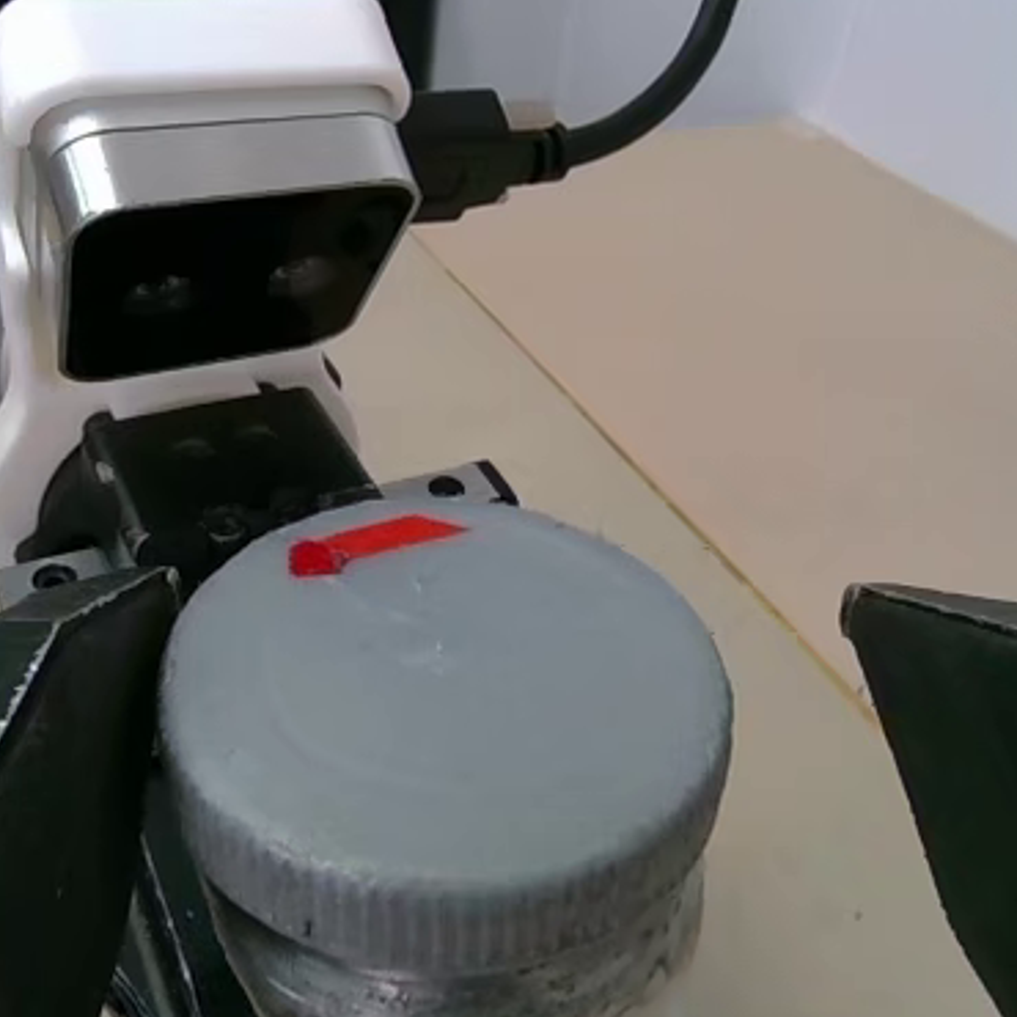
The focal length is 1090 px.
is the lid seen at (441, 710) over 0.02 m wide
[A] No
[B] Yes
[B]
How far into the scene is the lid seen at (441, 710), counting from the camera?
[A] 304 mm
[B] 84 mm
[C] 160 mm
[B]
